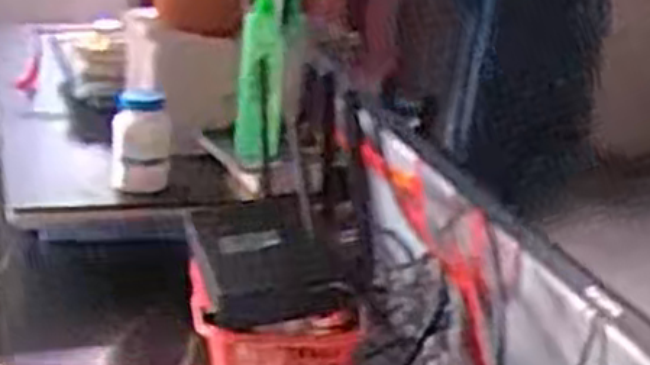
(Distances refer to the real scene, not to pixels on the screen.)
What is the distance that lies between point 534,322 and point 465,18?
756 mm

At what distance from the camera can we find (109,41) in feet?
4.770

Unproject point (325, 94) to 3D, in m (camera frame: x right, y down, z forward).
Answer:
(0.000, -0.102, 1.256)

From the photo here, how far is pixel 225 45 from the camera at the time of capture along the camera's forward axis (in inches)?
52.92

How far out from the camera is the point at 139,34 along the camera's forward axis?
4.399ft

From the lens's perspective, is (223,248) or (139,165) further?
(139,165)

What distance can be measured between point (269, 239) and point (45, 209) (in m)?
0.322

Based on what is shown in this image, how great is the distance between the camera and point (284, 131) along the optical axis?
1.305m

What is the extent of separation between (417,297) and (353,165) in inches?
13.06

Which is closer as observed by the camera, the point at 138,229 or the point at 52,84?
the point at 138,229

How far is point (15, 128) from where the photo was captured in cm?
136.0

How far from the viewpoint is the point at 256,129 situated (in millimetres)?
1316

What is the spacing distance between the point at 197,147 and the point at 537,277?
53.2 centimetres

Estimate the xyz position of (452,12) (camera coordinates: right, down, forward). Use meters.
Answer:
(0.181, -0.242, 1.532)

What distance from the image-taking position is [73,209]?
3.768 feet

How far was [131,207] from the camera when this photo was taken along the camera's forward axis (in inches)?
45.13

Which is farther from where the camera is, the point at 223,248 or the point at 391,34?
the point at 391,34

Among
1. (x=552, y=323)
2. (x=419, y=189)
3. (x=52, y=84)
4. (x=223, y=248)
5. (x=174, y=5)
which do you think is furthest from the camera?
(x=52, y=84)

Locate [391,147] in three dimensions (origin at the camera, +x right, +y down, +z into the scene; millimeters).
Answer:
(64, -34, 1029)

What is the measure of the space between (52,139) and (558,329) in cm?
74.7

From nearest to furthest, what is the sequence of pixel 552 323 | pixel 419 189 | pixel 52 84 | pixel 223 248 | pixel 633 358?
pixel 633 358 < pixel 552 323 < pixel 223 248 < pixel 419 189 < pixel 52 84

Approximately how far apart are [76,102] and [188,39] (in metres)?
0.214

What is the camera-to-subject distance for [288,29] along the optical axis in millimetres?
1201
